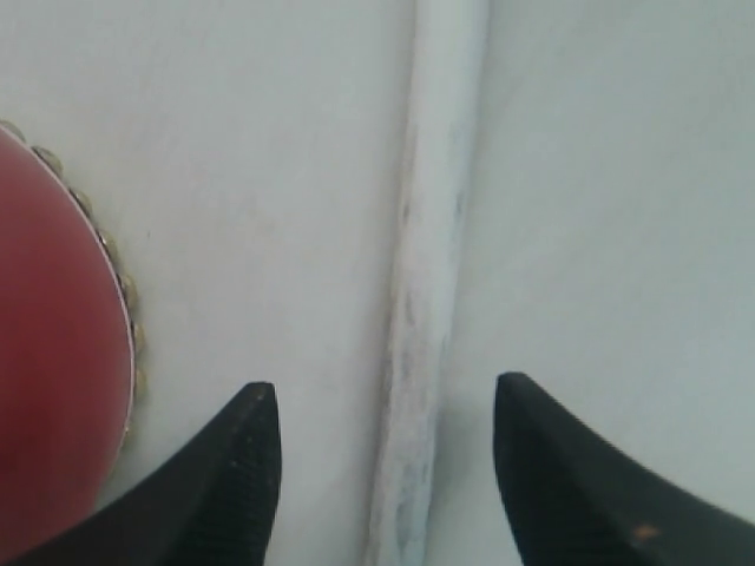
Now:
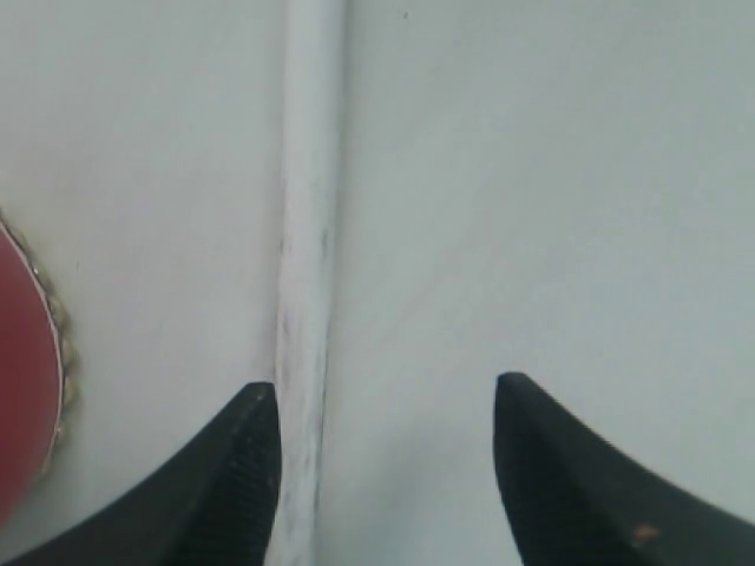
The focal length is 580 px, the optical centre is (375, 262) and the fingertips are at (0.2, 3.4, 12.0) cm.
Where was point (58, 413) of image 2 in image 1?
[129, 405]
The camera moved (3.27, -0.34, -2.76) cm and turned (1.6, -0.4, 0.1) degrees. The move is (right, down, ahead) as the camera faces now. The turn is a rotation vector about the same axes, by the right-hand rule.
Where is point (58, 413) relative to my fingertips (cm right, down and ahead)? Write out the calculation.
In image 1: (129, 405)
Lens distortion: small
Corrected for the turn = (129, 405) rotated by (-1.6, 0.4, -0.1) degrees = (132, 422)
Parallax in x = 132 - 58 = 74 px
Pixels from centre = 132 - 375 = -243 px
Depth = (focal length · move right - pixels from centre · move ahead) / parallax = (580 · 3.27 - (-243) · (-2.76)) / 74 = (1896.6 - 670.68) / 74 = 1225.92 / 74 = 16.6 cm
Right of the camera = (x - centre x) · depth / focal length = (58 - 375) · 16.6 / 580 = -9.1 cm
Down from the camera = (y - centre y) · depth / focal length = (413 - 262) · 16.6 / 580 = 4.3 cm
From the fingertips = (right, down, depth) - fingertips = (-9.1, 4.3, 16.6) - (0.2, 3.4, 12.0) = (-9.3, 0.9, 4.6) cm
Is that point where the fingertips would close? no
